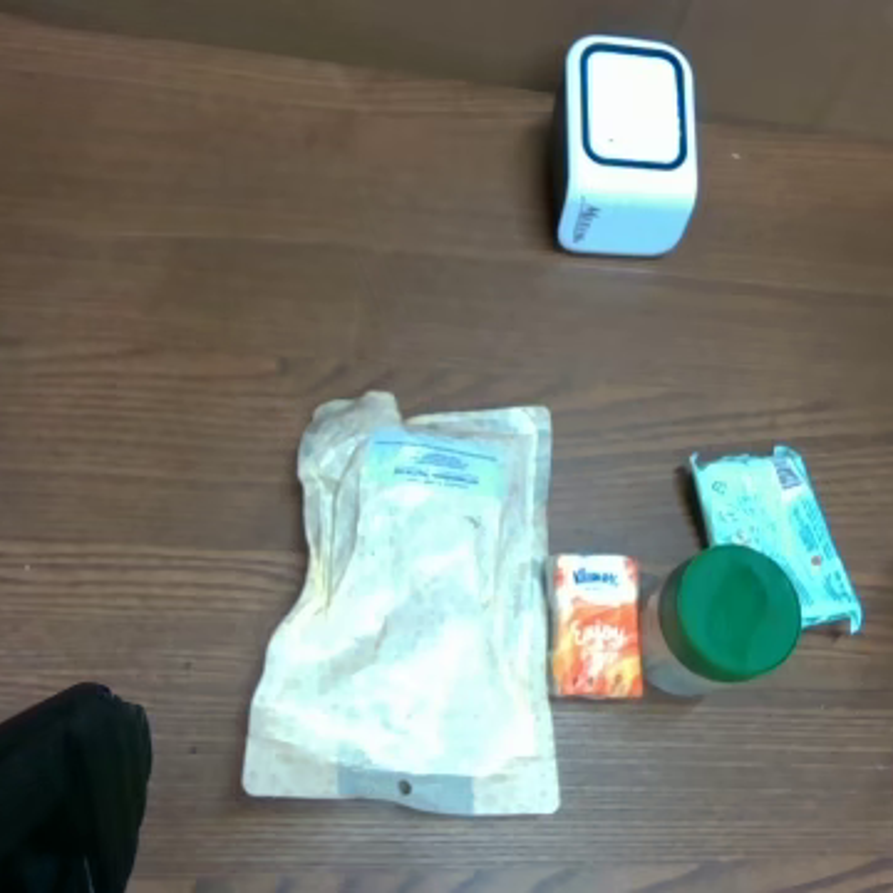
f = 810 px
Input: On a round trip from its current spot to the pale pouch and back, does the gripper's return leg head left in the camera view?
Output: no
Input: To put a marker next to the packet at (594, 579) on the side nearest the pale pouch, should it go on the right or left of the packet at (594, 579) in the photo?
Output: left
Input: If your eyes travel up the frame, which of the pale pouch or the packet at (594, 579) is the final one they meet?
Output: the packet
Input: If the packet at (594, 579) were pushed to the left in the image, would it end up nearer the photo's centre?
Output: yes
